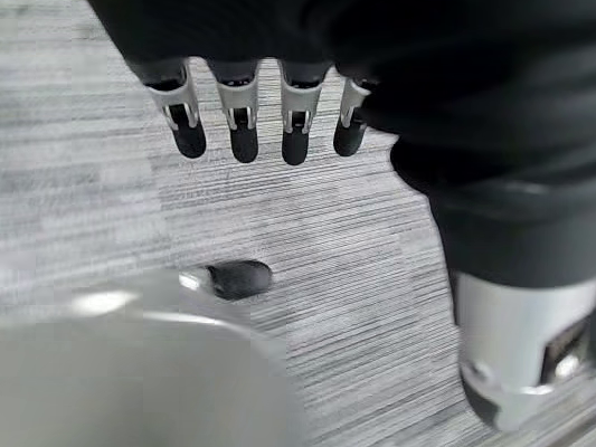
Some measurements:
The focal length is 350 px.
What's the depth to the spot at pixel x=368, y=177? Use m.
The depth is 0.754 m.

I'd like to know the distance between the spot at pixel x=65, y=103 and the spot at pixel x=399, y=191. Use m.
Best guess: 0.651 m.

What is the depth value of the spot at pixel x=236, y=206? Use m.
The spot at pixel x=236, y=206 sits about 0.647 m away.

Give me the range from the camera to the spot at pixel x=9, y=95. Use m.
0.557 m or so.

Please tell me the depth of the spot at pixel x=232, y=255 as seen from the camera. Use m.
It's 0.631 m away.

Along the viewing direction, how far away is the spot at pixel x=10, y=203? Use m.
It's about 0.535 m away.

